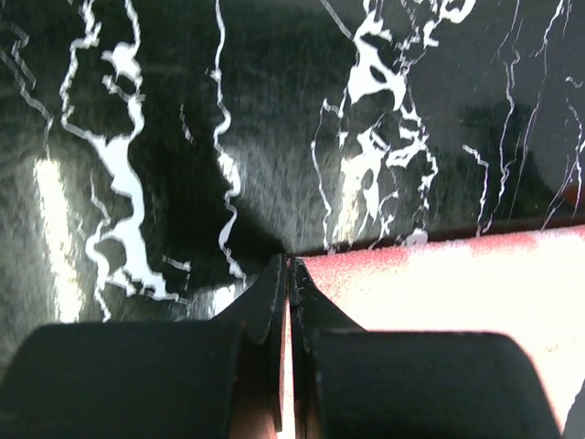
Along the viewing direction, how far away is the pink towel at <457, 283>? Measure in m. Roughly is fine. 0.18
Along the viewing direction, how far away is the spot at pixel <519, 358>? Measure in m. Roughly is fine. 0.03
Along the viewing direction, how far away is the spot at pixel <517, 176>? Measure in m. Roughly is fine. 0.19
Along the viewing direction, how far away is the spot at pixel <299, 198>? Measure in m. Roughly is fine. 0.15
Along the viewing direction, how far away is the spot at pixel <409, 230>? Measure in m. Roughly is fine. 0.17
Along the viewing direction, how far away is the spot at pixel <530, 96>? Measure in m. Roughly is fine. 0.18
